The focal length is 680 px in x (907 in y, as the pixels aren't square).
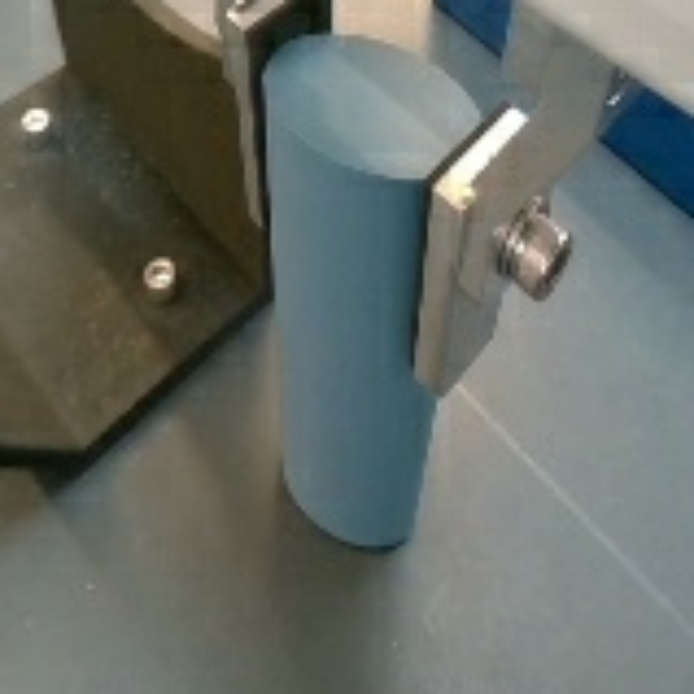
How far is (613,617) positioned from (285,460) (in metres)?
0.098

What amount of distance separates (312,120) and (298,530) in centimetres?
9.8

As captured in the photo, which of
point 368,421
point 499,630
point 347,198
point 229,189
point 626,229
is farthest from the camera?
point 626,229

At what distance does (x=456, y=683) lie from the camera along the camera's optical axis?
6.99 inches

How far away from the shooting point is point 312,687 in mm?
174

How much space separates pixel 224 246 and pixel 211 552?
0.268 ft

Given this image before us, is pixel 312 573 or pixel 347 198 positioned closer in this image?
pixel 347 198

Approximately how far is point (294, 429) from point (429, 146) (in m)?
0.072

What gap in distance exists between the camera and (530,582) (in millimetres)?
192

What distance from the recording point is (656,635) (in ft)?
0.618

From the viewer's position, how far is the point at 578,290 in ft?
0.811

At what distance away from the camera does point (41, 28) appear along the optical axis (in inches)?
11.50

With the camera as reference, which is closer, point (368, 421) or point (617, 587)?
point (368, 421)

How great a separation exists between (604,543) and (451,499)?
0.151 feet

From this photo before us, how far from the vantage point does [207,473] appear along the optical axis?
0.200 metres

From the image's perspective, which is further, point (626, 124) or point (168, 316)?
point (626, 124)

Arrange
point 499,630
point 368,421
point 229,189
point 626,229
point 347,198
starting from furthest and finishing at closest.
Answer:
point 626,229, point 229,189, point 499,630, point 368,421, point 347,198

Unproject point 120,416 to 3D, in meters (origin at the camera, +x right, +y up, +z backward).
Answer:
(-0.067, -0.016, -0.199)

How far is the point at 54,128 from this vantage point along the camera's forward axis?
0.253 metres

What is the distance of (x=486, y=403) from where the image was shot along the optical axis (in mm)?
220

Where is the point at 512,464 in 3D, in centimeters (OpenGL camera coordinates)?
(5.1, -2.8, -21.1)

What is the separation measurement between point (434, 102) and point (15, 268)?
6.07 inches

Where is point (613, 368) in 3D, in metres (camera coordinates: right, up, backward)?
(0.090, -0.006, -0.232)
